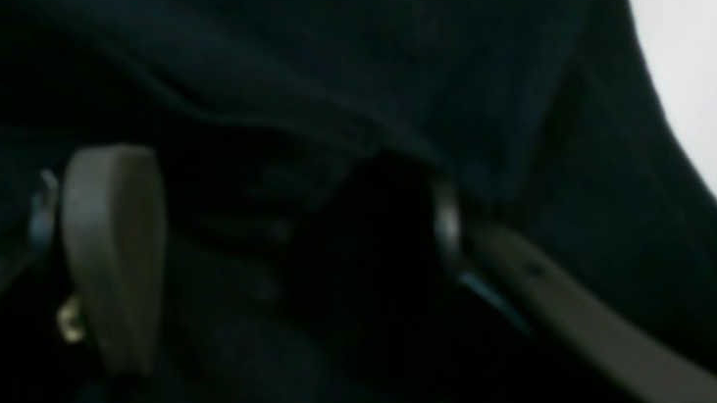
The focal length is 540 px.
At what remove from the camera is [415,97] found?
126 millimetres

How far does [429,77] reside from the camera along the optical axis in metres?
0.127

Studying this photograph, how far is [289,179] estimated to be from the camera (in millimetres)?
113

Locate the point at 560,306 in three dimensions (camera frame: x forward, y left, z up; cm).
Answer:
(7.3, -2.5, -1.3)

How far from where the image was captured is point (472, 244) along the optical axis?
3.36 inches

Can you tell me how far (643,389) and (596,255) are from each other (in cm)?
7.4

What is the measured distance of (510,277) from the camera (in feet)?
0.256

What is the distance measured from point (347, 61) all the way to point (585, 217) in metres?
0.063

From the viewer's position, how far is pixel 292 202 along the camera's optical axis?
0.370 ft

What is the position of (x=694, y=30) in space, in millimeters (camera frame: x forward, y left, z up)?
(139, -75, 38)

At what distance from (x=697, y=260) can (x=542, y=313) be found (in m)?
0.077

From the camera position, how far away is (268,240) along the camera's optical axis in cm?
11.2

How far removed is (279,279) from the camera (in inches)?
4.41

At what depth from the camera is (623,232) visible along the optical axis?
0.130 meters

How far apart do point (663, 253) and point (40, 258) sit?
0.413ft

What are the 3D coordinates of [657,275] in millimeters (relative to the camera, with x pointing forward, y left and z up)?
(130, -64, -16)

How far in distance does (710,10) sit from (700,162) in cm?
3.5

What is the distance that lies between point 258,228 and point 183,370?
0.033m
